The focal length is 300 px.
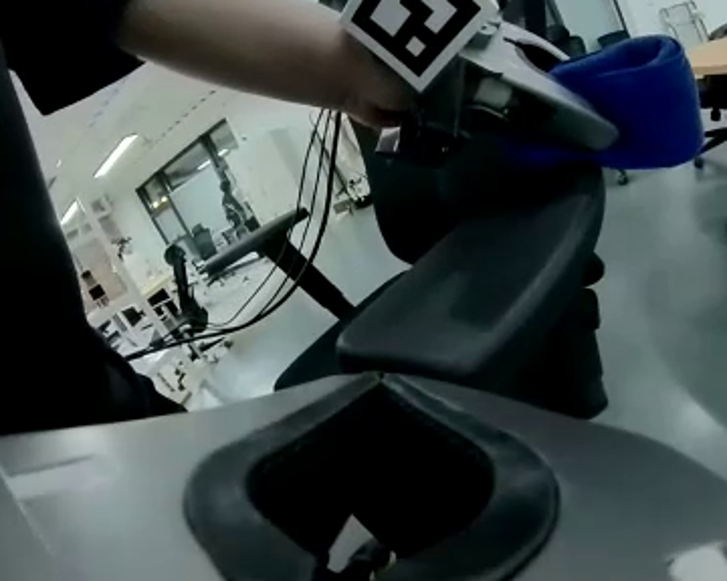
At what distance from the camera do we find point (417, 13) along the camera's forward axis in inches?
4.46

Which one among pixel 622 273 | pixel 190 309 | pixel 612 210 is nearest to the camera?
pixel 622 273

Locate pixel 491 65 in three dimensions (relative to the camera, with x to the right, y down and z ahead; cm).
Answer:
(7.1, -12.2, 13.0)

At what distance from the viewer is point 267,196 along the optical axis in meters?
4.13

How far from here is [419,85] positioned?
14.4 centimetres

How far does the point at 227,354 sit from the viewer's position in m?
2.11

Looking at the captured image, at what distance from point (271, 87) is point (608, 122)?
0.23 m

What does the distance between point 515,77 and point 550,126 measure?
0.139 ft

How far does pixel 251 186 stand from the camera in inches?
162.52

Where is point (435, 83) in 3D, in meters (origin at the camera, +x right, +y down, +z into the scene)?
(0.041, -0.118, 0.146)

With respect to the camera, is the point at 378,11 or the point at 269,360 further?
the point at 269,360

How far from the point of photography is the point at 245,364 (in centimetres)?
187.2

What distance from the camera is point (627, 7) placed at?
188.2cm

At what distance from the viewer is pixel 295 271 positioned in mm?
641

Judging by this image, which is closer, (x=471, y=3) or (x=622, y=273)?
(x=471, y=3)

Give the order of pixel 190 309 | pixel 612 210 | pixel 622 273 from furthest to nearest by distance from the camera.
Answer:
pixel 190 309 > pixel 612 210 > pixel 622 273

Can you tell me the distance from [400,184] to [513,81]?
44.5cm

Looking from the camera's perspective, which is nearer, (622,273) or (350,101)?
(350,101)

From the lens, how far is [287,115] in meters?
3.74

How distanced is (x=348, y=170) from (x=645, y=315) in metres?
3.60

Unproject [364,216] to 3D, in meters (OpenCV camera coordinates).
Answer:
(0.007, -0.886, 3.606)

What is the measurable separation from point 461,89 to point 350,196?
4048mm

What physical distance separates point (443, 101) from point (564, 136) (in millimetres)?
86
